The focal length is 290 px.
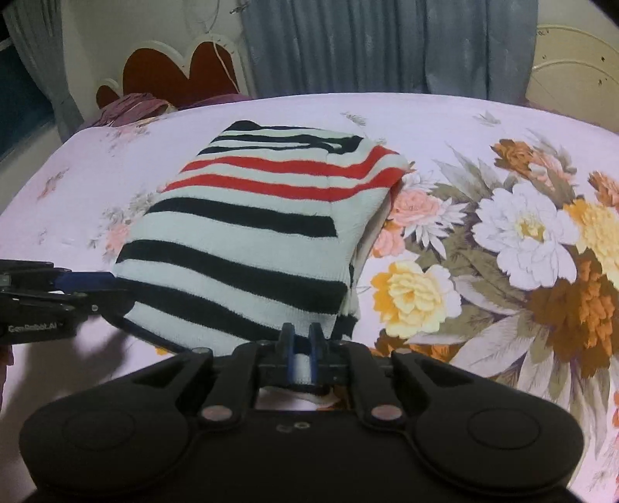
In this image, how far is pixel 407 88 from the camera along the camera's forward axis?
3.735 ft

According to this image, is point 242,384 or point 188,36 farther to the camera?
point 188,36

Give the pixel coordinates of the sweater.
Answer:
[247, 240]

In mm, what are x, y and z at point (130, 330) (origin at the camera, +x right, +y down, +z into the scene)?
(-137, 50, 188)

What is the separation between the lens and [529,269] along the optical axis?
6.94 inches

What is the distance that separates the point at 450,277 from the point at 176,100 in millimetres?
1889

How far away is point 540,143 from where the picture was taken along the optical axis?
29.0 centimetres

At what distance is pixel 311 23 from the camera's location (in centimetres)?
103.2

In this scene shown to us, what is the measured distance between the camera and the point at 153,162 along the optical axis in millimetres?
390

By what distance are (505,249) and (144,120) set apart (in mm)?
768

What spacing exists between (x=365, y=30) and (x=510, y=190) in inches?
50.80

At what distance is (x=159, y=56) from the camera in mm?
1258

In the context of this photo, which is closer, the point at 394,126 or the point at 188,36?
the point at 394,126

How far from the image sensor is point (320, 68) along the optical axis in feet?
3.95

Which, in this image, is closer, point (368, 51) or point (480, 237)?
point (480, 237)

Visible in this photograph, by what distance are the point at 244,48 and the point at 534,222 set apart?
1.63 meters

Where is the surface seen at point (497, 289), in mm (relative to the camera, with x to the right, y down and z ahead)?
(136, 16, 173)

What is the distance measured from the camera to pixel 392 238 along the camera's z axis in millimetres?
220
